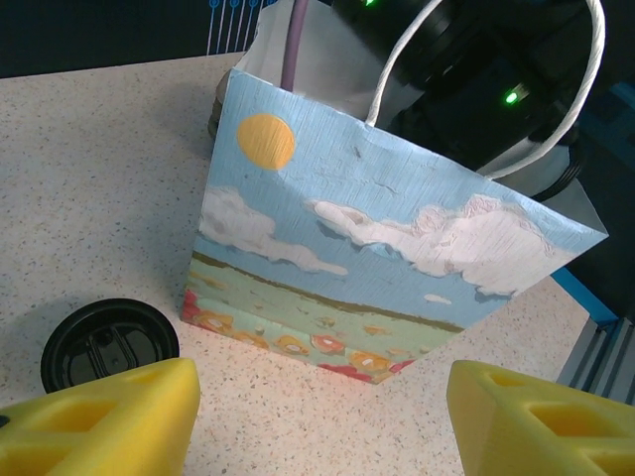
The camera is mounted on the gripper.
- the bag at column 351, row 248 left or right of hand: right
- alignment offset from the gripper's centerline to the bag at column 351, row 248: right 17 mm, down 37 mm
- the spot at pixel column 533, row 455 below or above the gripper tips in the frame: below
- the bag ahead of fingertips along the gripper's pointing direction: 134 mm
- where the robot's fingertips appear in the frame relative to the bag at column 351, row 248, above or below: below
